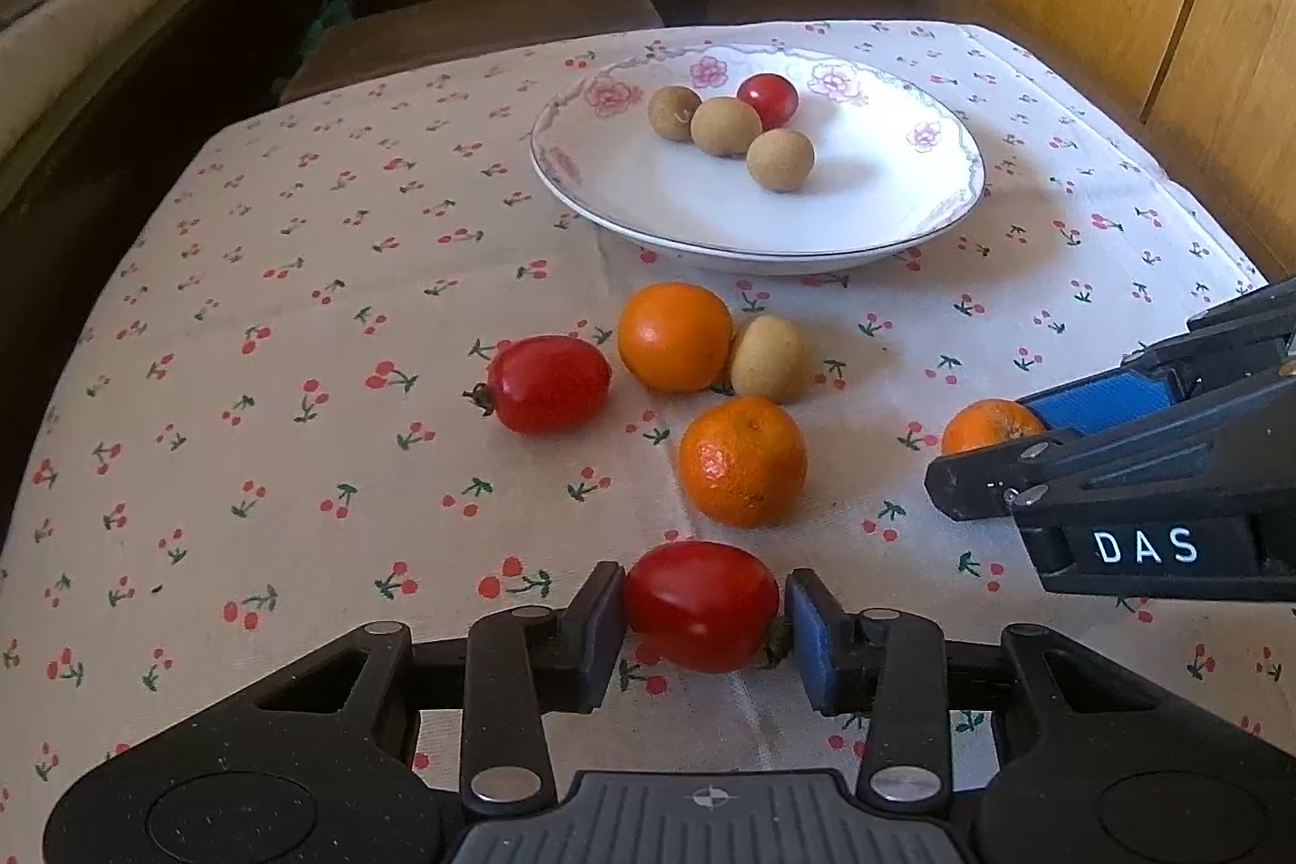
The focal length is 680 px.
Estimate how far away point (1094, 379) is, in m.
0.164
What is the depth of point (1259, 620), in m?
0.161
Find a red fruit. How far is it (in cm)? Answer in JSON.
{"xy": [769, 95], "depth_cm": 28.3}
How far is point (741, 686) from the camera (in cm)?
15.4
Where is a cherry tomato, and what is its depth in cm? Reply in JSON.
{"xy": [704, 601], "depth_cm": 13.7}
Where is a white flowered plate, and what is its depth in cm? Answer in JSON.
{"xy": [900, 168], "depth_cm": 27.5}
